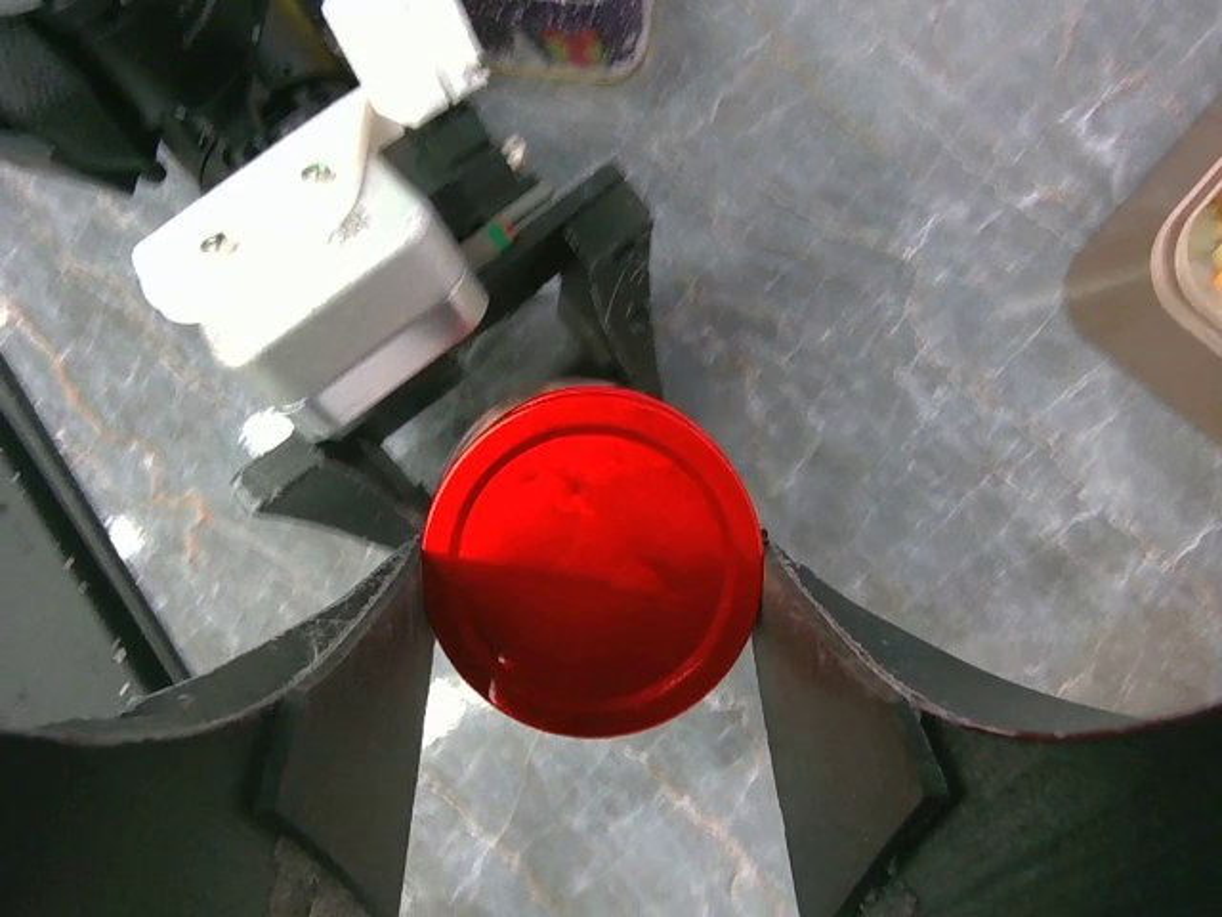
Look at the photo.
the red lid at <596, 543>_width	6.3 cm
